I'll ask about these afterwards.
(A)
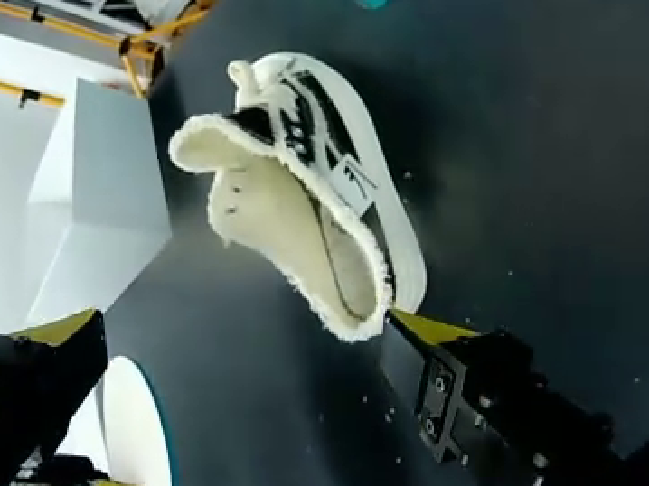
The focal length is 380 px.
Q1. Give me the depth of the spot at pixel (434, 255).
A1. approx. 10.3 inches

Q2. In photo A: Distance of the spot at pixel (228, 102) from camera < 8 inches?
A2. no

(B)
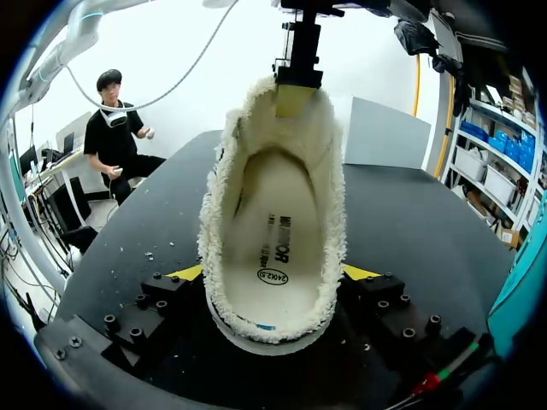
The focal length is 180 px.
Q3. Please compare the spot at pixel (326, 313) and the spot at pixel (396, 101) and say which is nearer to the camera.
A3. the spot at pixel (326, 313)

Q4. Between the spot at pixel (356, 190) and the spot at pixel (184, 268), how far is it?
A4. approx. 9.3 inches

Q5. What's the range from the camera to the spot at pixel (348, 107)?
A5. approx. 11.5 inches

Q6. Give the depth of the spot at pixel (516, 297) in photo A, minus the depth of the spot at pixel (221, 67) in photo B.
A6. -29.7 inches

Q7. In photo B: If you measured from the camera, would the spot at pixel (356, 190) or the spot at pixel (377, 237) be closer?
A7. the spot at pixel (377, 237)

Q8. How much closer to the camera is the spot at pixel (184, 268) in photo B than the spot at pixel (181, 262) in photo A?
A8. 13.3 inches

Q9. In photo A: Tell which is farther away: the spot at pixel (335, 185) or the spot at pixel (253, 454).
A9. the spot at pixel (253, 454)

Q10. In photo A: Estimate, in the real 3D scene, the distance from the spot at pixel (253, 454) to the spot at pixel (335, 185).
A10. approx. 11.4 inches

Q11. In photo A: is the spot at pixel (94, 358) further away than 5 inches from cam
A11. no

